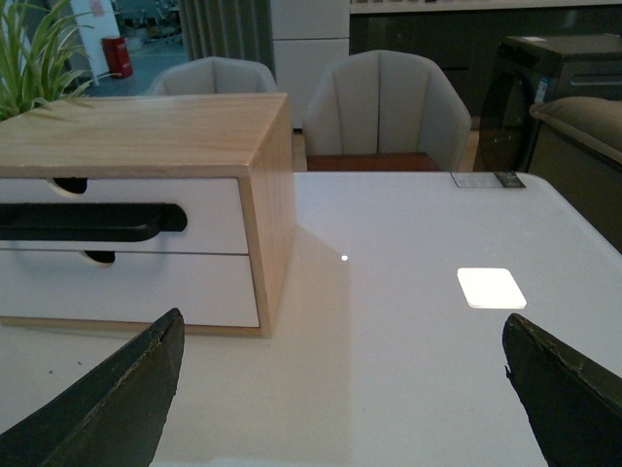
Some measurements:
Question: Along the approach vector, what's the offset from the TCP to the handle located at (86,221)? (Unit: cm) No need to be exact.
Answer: 23 centimetres forward.

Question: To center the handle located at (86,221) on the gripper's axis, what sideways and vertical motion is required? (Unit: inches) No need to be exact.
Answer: It's 8 inches to the left and 4 inches down in the gripper's frame.

